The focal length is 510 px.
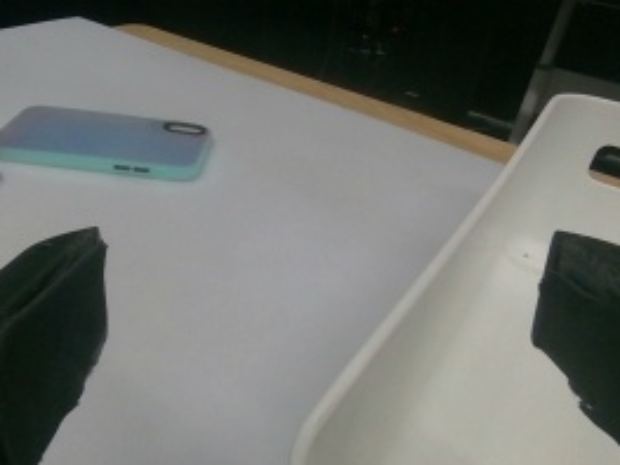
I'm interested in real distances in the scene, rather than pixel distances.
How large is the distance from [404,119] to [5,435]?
50.0 centimetres

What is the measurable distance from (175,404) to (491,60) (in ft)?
5.677

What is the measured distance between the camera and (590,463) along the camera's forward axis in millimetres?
207

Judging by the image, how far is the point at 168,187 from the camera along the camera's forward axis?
0.330 m

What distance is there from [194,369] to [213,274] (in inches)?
2.41

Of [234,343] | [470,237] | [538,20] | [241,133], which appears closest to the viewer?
[470,237]

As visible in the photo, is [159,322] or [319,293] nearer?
[159,322]

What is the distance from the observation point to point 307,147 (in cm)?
40.3

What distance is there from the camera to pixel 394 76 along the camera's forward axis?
2.080 meters

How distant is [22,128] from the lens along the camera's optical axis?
35.3 centimetres

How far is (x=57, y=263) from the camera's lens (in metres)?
0.076

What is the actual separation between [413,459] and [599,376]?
0.132 metres

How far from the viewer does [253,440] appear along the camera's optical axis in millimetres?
194

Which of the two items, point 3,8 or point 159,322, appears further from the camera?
point 3,8

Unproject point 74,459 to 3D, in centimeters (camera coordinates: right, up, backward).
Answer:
(-8.5, -8.1, -17.7)

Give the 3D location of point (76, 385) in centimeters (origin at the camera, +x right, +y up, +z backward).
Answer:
(-3.8, -2.5, -8.1)

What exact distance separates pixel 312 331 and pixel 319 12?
1.441m

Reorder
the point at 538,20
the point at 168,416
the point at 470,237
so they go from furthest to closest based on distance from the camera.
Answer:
the point at 538,20
the point at 168,416
the point at 470,237

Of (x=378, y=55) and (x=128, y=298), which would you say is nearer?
(x=128, y=298)

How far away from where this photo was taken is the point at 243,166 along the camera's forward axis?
366 millimetres

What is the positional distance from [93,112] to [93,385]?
0.843 ft

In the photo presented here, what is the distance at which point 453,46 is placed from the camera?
5.850 feet

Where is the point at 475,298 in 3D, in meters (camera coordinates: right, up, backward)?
(0.083, -0.033, -0.267)
